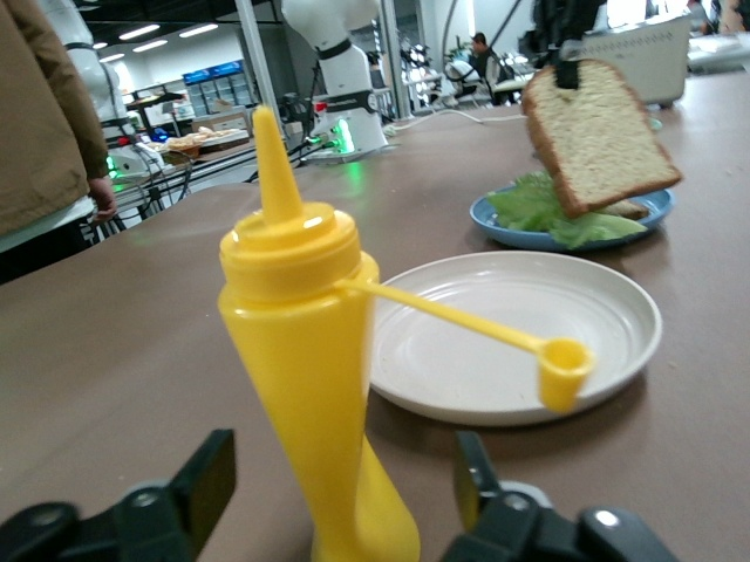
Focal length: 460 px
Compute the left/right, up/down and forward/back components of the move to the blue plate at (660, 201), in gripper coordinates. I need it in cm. Right: 29.9 cm / up: 10.7 cm / forward: 30.2 cm
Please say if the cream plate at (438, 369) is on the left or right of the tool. Right
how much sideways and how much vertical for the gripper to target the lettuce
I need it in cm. Right: 16.2 cm / up: 10.0 cm
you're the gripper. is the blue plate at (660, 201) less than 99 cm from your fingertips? Yep
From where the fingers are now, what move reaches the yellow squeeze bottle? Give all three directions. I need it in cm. Left: 0.9 cm / up: 5.5 cm / back: 4.8 cm
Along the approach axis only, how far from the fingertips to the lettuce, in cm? 29.5 cm
